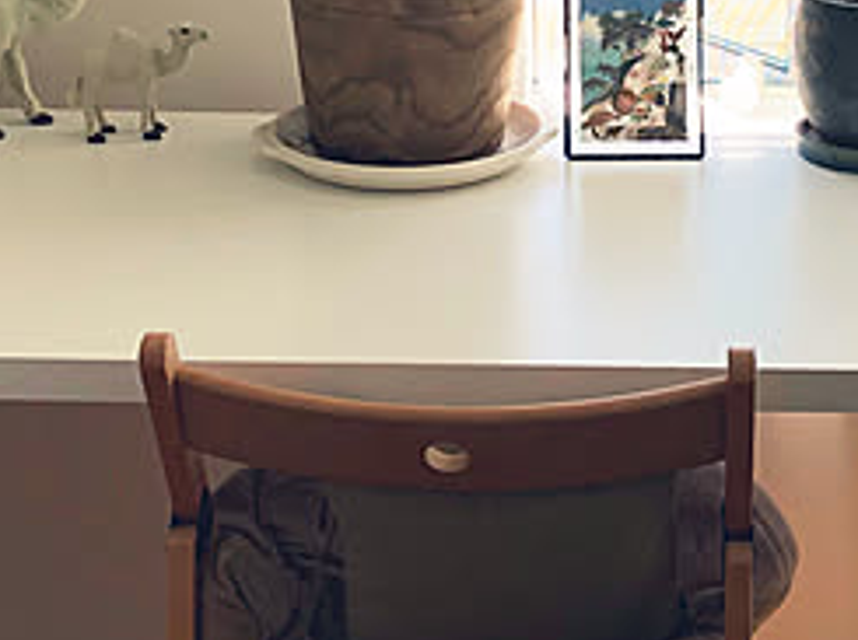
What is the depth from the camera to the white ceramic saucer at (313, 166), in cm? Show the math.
Opposite edges: (257, 138), (556, 134)
Real size across the view ≈ 23.1 cm
Size in the image = √((556 - 257)² + (138 - 134)²) = 299 px
Focal length ≈ 2450 px
Depth = focal length · real size / size in the image = 2450 · 23.1 / 299 = 189.3 cm
